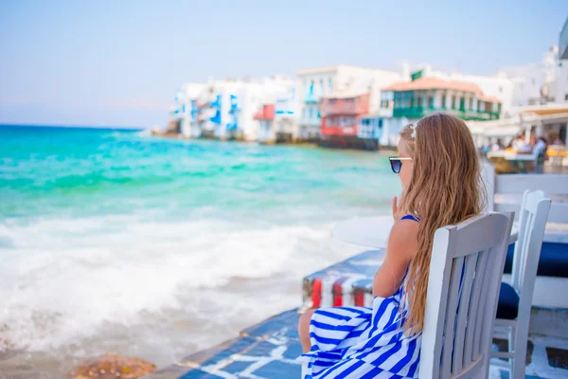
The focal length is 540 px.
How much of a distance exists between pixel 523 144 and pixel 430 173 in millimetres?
12160

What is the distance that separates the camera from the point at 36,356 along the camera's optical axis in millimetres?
3547

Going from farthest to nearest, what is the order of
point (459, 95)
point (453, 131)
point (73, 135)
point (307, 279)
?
point (73, 135) → point (459, 95) → point (307, 279) → point (453, 131)

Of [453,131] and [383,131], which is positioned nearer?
[453,131]

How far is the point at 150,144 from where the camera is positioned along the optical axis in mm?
37406

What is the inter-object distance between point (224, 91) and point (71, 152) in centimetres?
1592

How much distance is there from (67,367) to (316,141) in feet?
114

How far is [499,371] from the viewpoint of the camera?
221 centimetres

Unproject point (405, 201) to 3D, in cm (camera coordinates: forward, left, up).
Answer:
(117, -26, -3)

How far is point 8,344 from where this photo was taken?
386 cm

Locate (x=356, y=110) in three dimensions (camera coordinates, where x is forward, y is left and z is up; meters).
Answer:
(34.16, -4.58, 5.00)

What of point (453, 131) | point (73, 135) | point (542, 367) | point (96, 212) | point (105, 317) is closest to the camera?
point (453, 131)

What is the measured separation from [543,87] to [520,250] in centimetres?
2520

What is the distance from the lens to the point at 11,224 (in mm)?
12297

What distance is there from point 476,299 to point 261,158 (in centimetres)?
3144

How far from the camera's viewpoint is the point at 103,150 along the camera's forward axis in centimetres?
2966

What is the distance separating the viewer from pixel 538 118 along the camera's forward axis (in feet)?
55.2

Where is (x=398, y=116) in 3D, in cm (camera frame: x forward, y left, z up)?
(3203, -677, 435)

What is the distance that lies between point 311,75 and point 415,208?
1488 inches

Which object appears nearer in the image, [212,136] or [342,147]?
[342,147]

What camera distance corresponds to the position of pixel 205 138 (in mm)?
43625

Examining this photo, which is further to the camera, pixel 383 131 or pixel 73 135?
pixel 73 135

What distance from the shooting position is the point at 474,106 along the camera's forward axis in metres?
31.9
